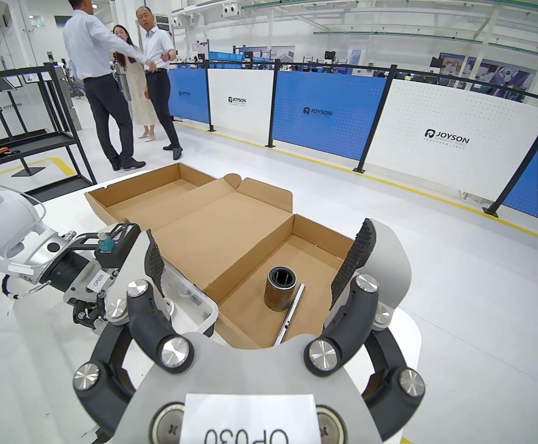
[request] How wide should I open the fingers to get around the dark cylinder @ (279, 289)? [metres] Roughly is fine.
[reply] Approx. 0.05 m
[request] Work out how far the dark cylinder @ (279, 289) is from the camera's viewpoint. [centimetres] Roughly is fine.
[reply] Approx. 34 cm
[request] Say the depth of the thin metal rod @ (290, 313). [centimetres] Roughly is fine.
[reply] Approx. 36 cm
